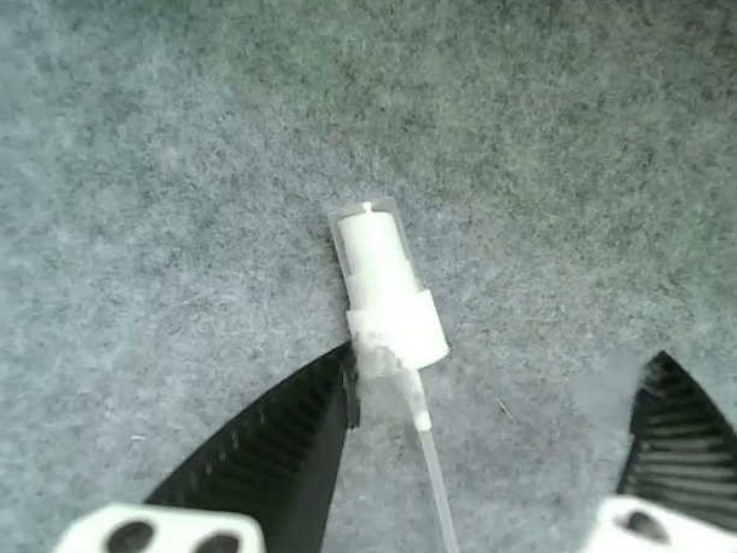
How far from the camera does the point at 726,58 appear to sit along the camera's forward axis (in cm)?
15.0

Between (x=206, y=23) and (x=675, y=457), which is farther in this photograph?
(x=206, y=23)

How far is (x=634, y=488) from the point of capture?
3.24 inches

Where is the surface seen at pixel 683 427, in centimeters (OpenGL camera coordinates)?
(5.4, -2.6, -9.4)

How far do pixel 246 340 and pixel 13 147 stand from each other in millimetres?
70

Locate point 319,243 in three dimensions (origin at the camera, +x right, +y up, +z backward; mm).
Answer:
(-13, 9, -140)

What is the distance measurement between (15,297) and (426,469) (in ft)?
0.36

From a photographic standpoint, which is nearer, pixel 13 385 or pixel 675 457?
pixel 675 457

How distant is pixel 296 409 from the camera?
0.340ft

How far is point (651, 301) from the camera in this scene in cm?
15.2

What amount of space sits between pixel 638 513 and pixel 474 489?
0.263 ft

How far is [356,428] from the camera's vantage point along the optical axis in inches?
5.67

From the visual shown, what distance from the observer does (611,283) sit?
0.15 m

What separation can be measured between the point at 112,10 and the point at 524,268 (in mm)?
120

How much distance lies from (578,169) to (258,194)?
85 mm

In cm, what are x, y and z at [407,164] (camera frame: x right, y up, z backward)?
(1.0, 2.9, -14.1)

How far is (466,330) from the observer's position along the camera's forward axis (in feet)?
0.48

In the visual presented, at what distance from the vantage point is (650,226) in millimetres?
151

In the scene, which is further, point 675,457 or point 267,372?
point 267,372

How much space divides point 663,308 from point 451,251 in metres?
0.06

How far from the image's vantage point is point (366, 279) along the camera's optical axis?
0.437ft
